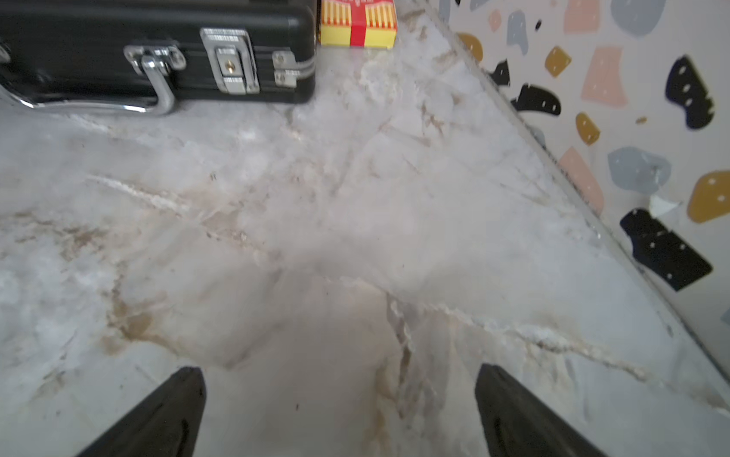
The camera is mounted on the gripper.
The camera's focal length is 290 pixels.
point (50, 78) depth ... 0.170 meters
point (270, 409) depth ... 0.133 meters
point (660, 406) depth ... 0.160 meters
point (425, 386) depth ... 0.147 meters
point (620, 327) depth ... 0.175 meters
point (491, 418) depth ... 0.093 meters
